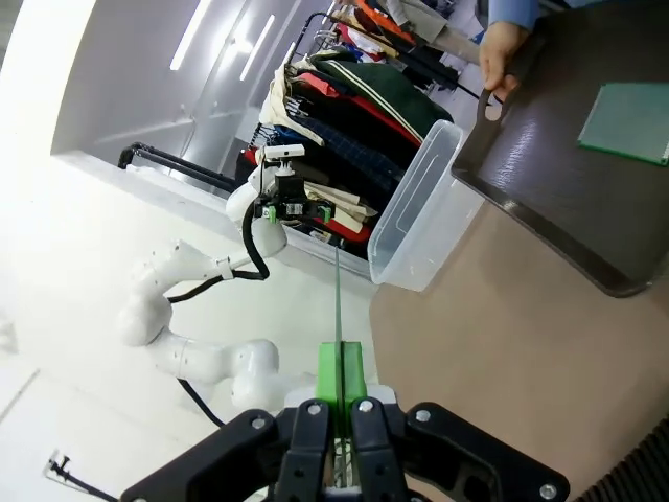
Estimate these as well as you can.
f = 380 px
Q1. Camera-wise, the surface at <538, 441> or the surface at <232, 147>, which is closer?
A1. surface at <538, 441>

Q2. quick check: the surface at <209, 20> or the surface at <571, 393> closer to cam?
A2. surface at <571, 393>

Q3. Work out which of the surface at <309, 325> and the surface at <437, 65> is closer to the camera.
A3. surface at <309, 325>

Q4. Let me know whether the surface at <139, 85> is farther from the camera than 4.8 meters. Answer yes or no.
A4. no

Q5. How far is the surface at <571, 393> from the surface at <209, 20>? (in meters) Number only.
A5. 3.8

Q6. Work out how far the surface at <538, 441> is from the surface at <437, 65>. (in meters) Number only.
A6. 3.4

